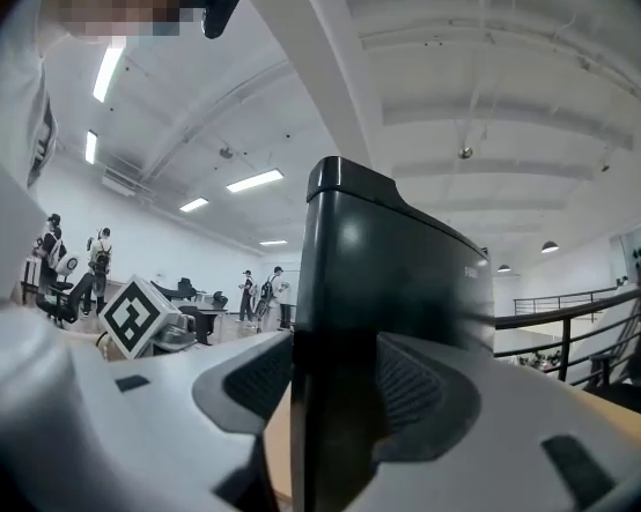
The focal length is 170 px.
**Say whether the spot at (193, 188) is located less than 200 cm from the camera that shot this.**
no

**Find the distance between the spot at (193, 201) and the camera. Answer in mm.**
approx. 3754 mm

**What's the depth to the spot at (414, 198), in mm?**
approx. 3936 mm

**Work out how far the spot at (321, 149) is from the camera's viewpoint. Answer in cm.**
approx. 307.1 cm

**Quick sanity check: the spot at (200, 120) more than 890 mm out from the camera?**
yes

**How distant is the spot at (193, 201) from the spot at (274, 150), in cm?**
approx. 242.3 cm

